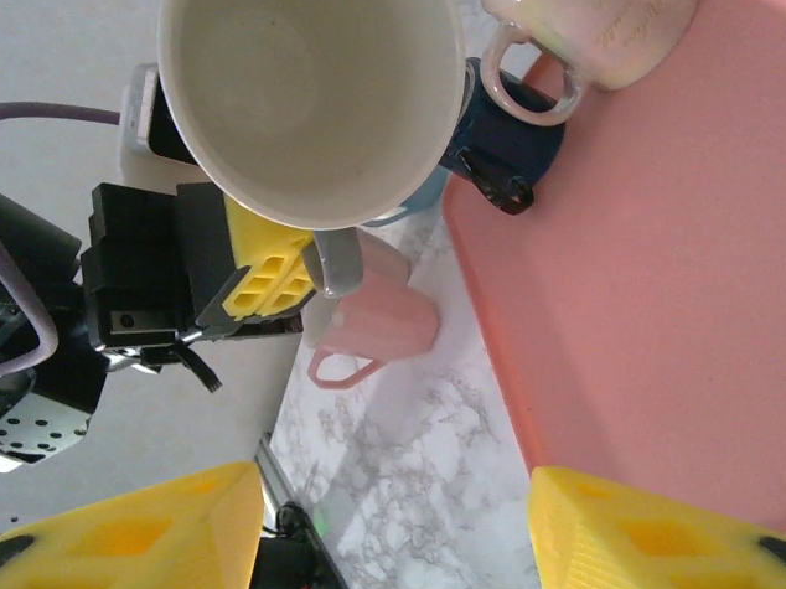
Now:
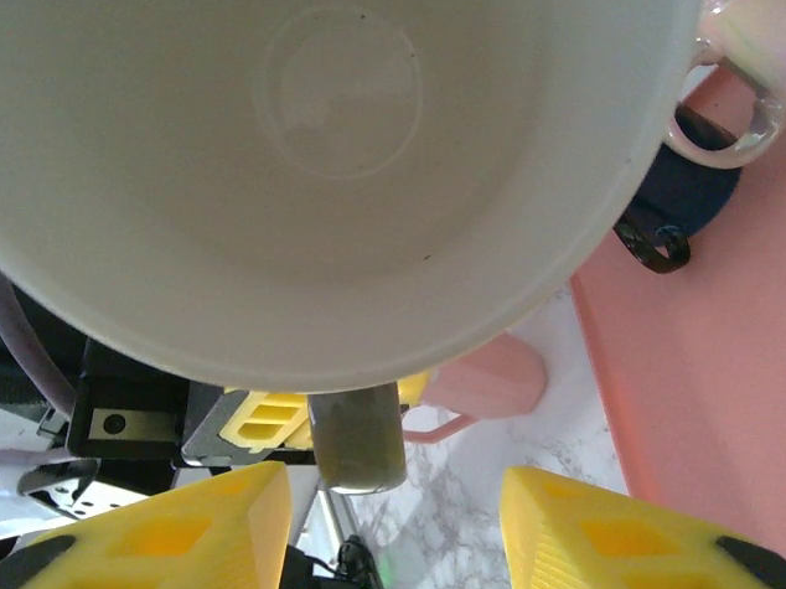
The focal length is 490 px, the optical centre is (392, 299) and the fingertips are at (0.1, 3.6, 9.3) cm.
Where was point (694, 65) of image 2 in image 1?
[511, 42]
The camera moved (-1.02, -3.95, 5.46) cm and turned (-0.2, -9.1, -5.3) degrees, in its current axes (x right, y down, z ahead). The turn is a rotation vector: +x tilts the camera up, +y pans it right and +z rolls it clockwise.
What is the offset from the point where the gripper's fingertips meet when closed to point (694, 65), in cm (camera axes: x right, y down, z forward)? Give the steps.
Match in image 1: (511, 42)
Lens distortion: small
Corrected for the turn = (511, 42) rotated by (0.2, 9.1, 5.3) degrees = (623, 41)
Parallax in x = 623 - 694 = -71 px
Pixels from centre = 623 - 392 = 231 px
Depth = (focal length × move right - pixels from centre × move ahead) / parallax = (490 × (-1.02) - 231 × 5.46) / (-71) = (-499.8 - 1261.26) / (-71) = -1761.06 / (-71) = 24.8 cm
Right of the camera ≈ 15.5 cm
Down from the camera ≈ -12.0 cm
From the fingertips = (right, down, depth) - fingertips = (15.5, -12.0, 24.8) - (0.1, 3.6, 9.3) = (15.4, -15.6, 15.5) cm
Would the fingertips close on that exact spot? no
